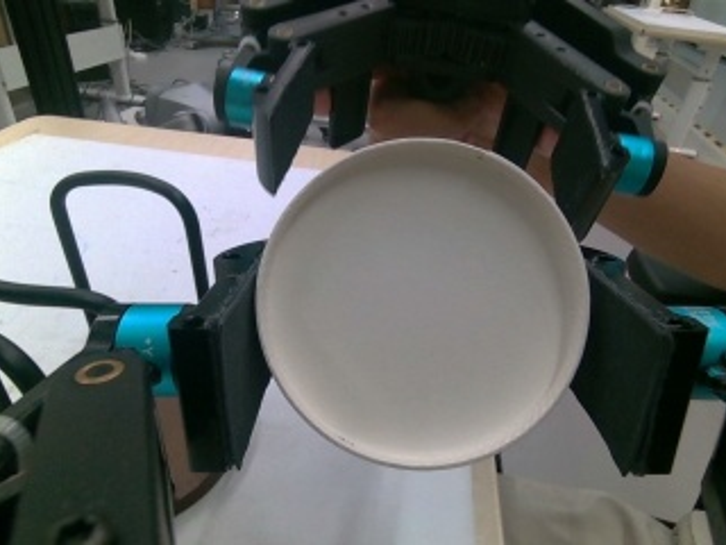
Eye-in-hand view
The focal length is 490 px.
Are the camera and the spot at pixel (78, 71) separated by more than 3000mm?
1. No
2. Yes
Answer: 1
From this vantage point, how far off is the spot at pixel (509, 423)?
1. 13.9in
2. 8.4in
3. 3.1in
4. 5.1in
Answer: 3
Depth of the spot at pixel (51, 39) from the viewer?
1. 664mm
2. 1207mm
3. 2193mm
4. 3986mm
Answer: 2
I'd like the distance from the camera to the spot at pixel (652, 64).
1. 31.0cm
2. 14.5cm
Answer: 2
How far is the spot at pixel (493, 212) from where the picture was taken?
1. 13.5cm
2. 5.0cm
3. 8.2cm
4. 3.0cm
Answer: 3
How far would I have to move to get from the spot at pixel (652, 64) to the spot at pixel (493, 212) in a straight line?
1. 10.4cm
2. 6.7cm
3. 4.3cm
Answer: 1
